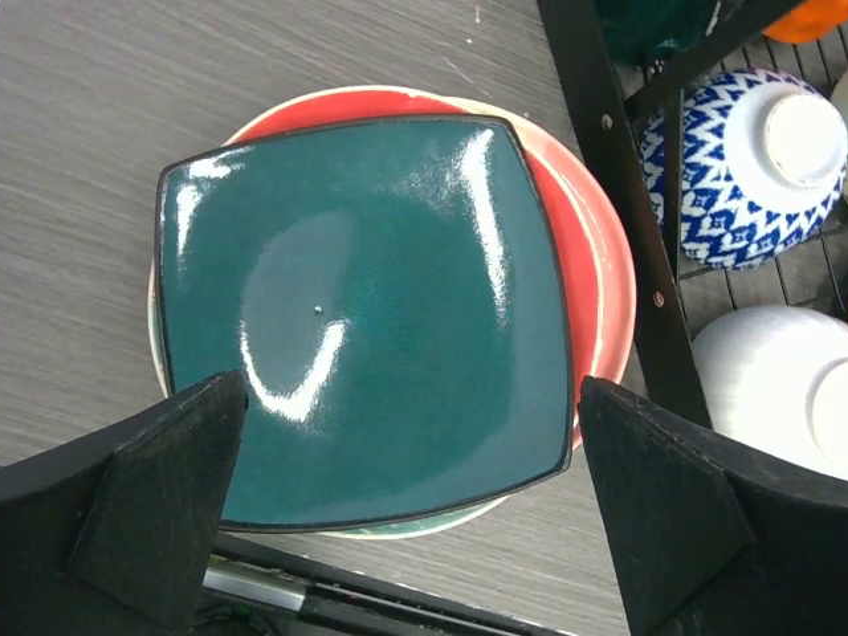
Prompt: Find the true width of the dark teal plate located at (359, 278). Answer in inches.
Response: 7.2 inches or so.

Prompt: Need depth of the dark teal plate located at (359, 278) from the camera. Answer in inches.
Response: About 10.4 inches.

